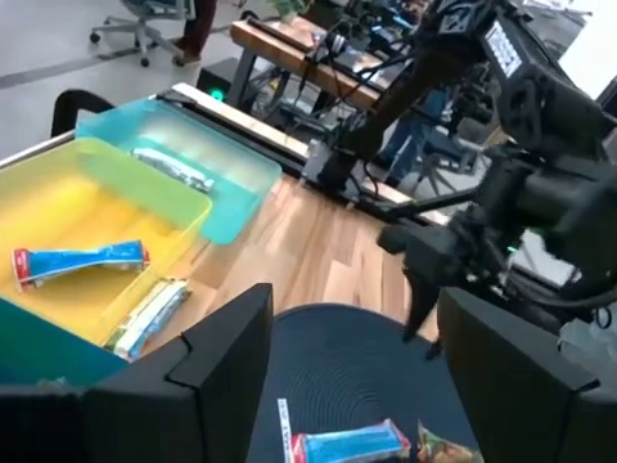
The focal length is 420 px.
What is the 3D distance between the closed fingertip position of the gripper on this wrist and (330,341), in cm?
44.0

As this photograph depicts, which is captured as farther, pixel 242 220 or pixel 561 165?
pixel 242 220

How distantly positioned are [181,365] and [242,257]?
53.2cm

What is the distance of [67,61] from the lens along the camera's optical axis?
8.228 feet

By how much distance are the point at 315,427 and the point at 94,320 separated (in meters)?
0.248

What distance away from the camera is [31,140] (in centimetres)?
182.6

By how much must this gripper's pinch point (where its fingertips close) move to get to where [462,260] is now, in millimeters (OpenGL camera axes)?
(118, -5, -246)

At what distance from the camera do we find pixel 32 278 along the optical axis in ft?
1.373

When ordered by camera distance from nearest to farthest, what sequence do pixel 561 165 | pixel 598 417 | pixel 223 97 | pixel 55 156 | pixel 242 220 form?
1. pixel 598 417
2. pixel 561 165
3. pixel 55 156
4. pixel 242 220
5. pixel 223 97

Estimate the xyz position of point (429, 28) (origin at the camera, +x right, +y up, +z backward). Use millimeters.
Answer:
(156, 260, -527)

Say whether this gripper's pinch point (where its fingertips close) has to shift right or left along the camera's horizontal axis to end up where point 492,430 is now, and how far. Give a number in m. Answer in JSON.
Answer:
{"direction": "right", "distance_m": 0.021}

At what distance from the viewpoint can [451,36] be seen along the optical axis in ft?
1.677

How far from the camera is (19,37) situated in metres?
2.491

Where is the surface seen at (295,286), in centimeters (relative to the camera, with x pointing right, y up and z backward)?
(-1.8, -7.7, -58.8)

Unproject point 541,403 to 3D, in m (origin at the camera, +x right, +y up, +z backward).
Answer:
(0.037, -0.027, -0.064)

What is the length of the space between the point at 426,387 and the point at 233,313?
51.6 centimetres

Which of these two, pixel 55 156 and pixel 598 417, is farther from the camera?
pixel 55 156

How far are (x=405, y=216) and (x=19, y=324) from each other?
0.680 m

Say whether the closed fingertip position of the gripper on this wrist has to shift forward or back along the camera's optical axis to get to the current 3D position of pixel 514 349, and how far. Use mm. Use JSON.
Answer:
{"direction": "back", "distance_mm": 38}

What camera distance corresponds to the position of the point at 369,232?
2.611 feet

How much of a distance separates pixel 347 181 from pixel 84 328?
568 mm

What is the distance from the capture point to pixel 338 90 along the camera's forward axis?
170.2cm

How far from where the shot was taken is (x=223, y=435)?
6.7cm

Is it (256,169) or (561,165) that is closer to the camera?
(561,165)

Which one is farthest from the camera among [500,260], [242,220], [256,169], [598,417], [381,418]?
[256,169]

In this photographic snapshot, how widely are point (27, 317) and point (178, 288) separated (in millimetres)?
163

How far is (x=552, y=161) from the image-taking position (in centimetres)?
32.3
